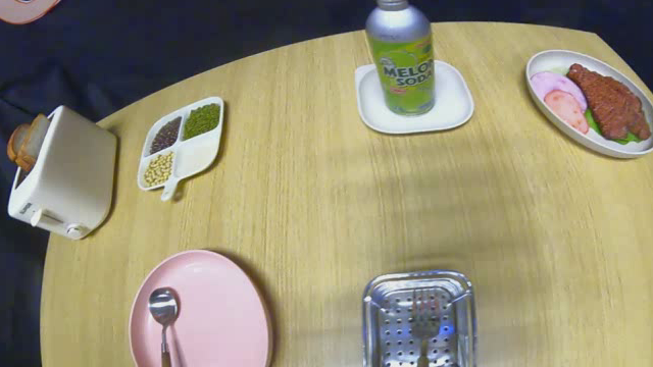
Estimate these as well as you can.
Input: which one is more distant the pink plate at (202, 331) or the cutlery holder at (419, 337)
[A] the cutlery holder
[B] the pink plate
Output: B
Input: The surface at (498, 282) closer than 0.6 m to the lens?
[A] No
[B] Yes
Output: B
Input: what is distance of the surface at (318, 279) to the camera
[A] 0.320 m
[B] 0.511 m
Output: A
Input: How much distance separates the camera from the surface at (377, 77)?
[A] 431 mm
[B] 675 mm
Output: A
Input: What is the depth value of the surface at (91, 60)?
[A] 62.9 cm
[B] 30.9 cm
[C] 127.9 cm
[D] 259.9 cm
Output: A
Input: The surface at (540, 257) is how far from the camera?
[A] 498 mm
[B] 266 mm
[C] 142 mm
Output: B
